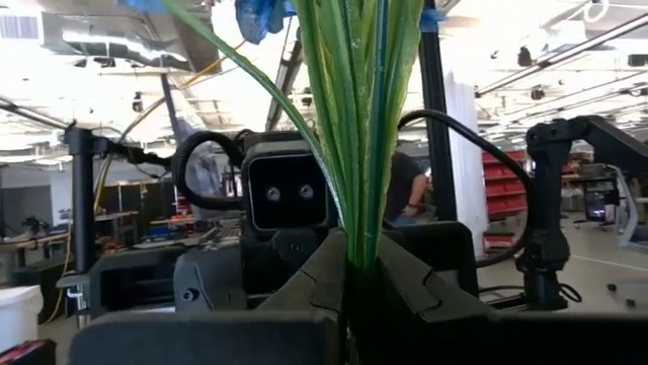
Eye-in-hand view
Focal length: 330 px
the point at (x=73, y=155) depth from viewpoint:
875 millimetres
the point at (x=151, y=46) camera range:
3280 millimetres
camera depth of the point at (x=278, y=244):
174 millimetres
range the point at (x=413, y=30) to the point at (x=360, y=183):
43 millimetres
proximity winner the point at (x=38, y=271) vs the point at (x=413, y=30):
The point at (x=413, y=30)
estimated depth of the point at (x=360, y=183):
92 millimetres
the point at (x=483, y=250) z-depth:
4150 millimetres
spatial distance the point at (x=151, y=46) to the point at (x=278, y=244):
3842 millimetres
